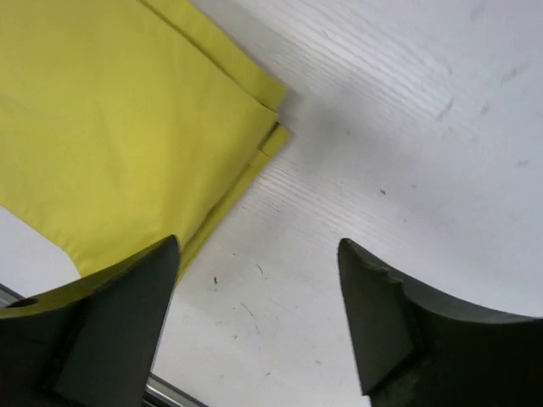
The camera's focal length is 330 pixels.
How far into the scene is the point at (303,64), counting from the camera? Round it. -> 23 centimeters
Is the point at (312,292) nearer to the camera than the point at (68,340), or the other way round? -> The point at (68,340)
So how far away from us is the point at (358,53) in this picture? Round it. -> 23 centimeters
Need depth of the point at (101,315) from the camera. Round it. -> 8 centimeters
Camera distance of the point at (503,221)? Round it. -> 24 centimeters
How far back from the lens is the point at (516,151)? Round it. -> 23 centimeters
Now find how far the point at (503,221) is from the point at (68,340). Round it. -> 28 centimeters
